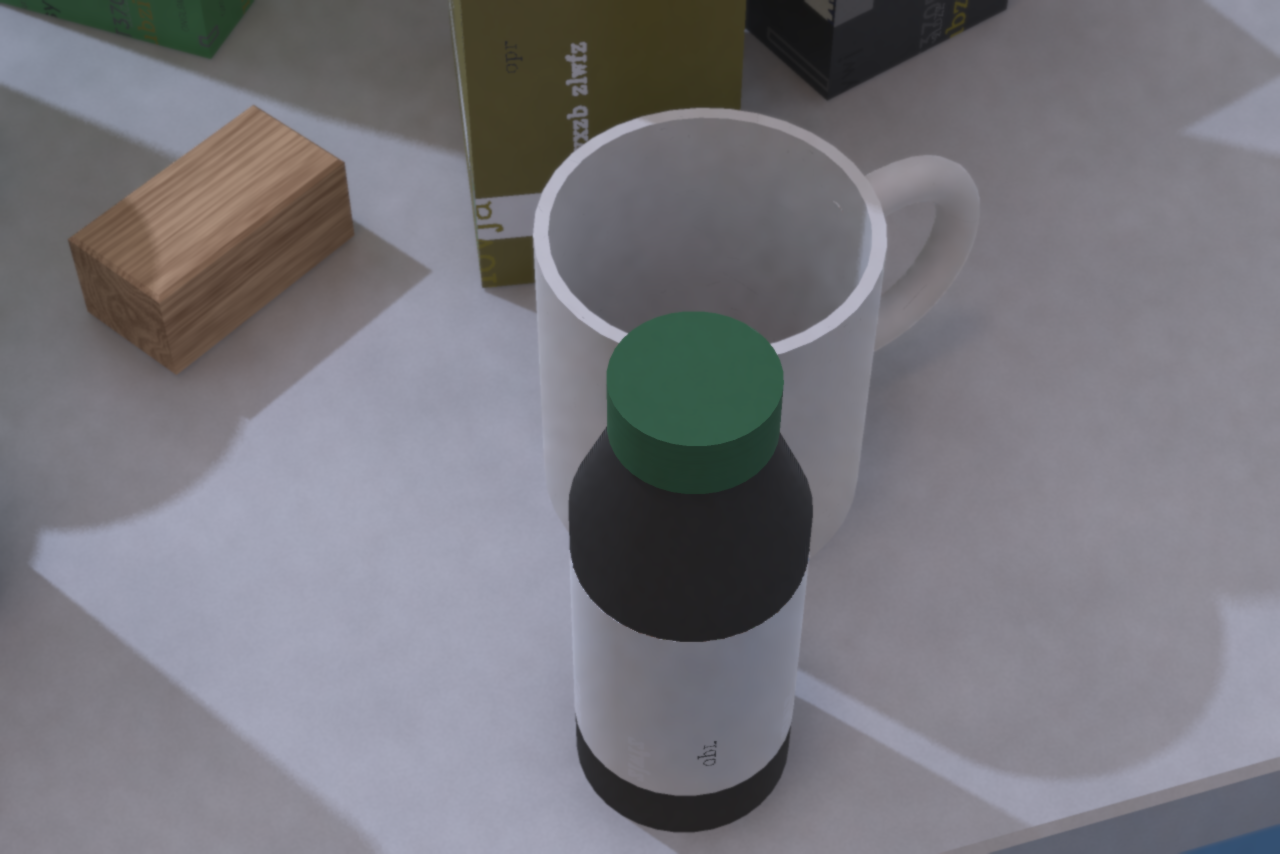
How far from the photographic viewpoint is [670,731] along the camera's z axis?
42.9cm

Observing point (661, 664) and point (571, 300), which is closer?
point (661, 664)

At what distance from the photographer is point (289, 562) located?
50.1 cm

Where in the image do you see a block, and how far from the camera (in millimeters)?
[213,238], 525 millimeters

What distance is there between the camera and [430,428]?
20.67 inches

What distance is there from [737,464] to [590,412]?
8.8 centimetres

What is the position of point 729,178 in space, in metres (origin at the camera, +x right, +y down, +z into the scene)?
(0.019, -0.054, 0.494)

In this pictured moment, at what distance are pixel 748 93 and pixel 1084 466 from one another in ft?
0.475

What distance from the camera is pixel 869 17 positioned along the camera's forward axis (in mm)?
581

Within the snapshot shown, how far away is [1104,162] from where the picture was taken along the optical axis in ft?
1.908

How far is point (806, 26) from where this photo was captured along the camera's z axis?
586 mm

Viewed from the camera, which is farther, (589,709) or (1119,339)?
(1119,339)

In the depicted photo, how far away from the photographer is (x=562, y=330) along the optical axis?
45.3 centimetres

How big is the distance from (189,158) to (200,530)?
0.095m

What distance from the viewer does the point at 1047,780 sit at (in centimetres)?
46.7

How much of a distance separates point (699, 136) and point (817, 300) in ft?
0.159

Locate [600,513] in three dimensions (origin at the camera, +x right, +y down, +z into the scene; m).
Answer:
(-0.007, 0.015, 0.397)

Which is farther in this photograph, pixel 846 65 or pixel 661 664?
pixel 846 65
